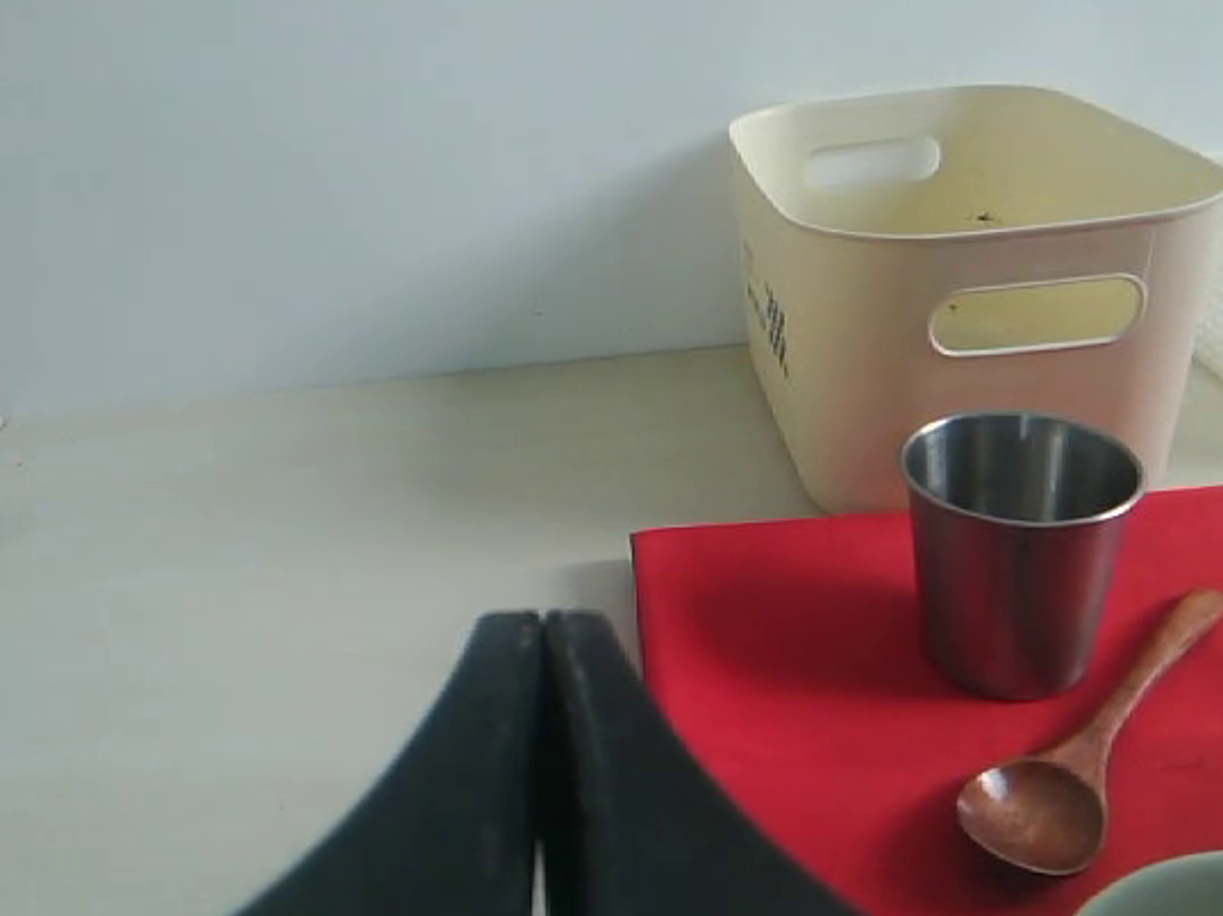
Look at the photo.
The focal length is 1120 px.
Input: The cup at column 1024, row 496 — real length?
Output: 9.7 centimeters
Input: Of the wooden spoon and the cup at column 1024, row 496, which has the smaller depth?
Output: The wooden spoon
